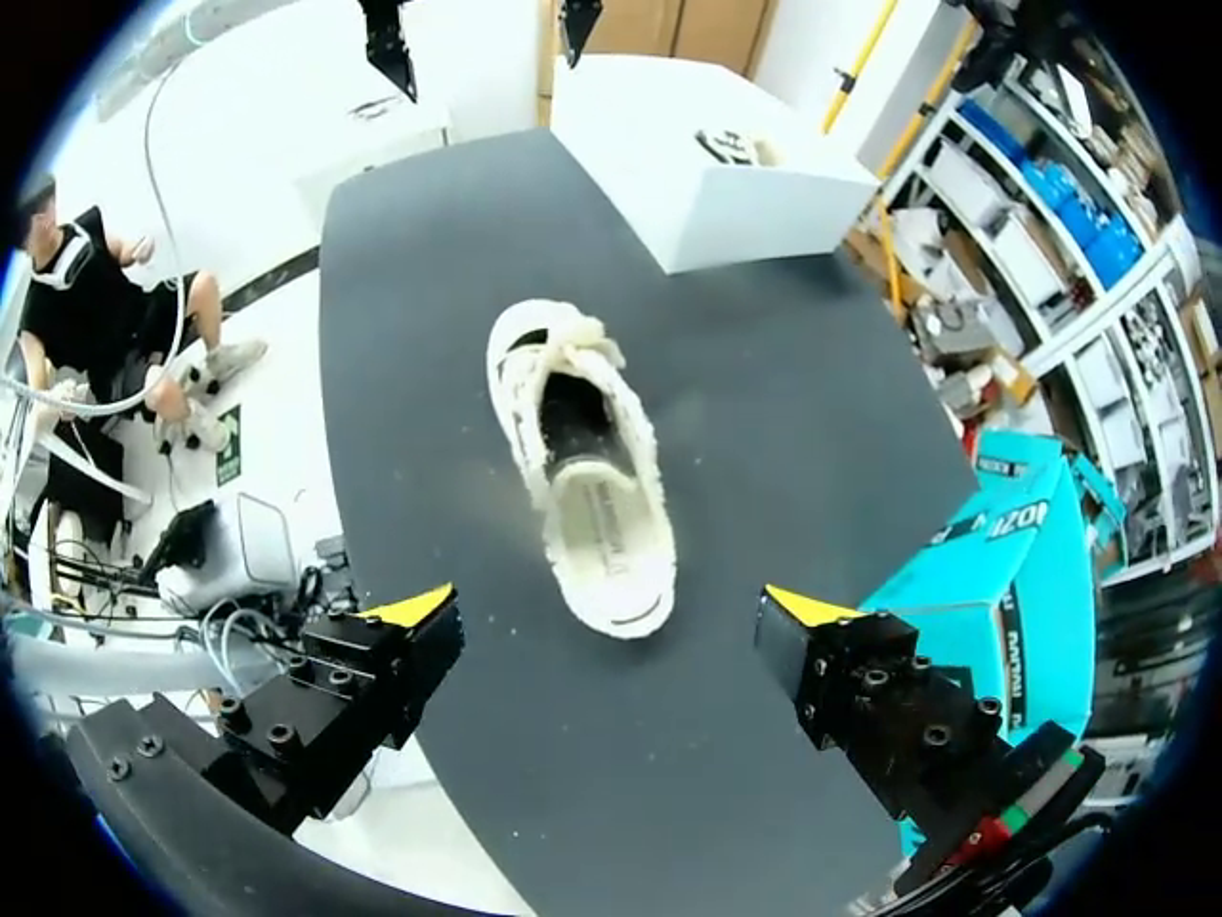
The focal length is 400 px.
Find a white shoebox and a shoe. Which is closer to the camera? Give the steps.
White shoebox: pixel (770, 214), depth ≈ 34.8 cm
Shoe: pixel (579, 430), depth ≈ 24.9 cm
Comparison: 24.9 < 34.8
Closer: shoe
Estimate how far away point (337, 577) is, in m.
0.766
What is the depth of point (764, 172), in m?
0.284
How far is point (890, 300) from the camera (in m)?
1.576
